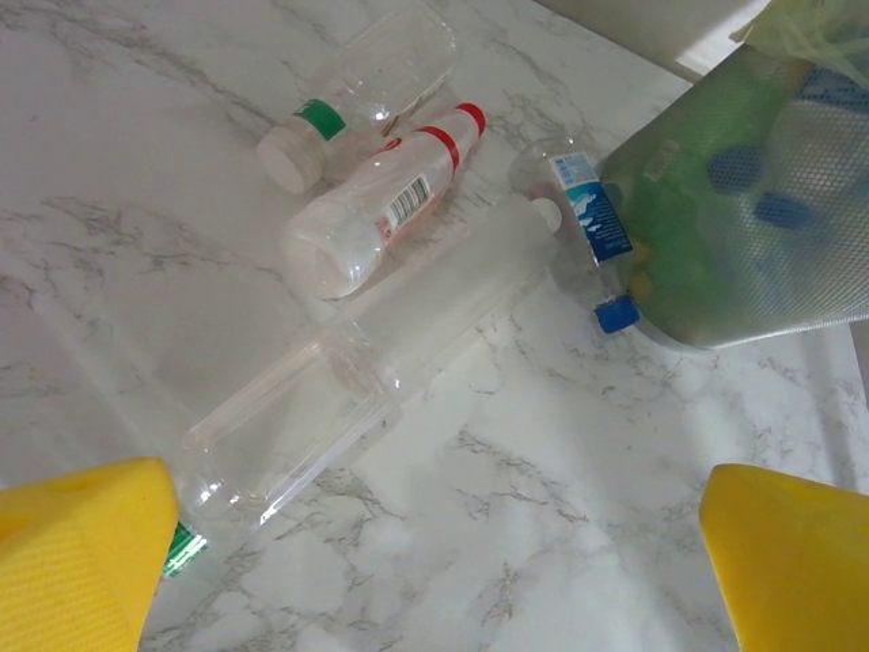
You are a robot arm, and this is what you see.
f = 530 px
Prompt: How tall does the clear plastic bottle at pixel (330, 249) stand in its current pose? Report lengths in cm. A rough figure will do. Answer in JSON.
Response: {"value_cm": 6}

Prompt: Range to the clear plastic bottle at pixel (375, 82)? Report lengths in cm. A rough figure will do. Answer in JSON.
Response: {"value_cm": 35}

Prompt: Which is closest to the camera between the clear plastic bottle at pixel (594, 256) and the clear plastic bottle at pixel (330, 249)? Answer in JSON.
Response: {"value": "clear plastic bottle at pixel (330, 249)"}

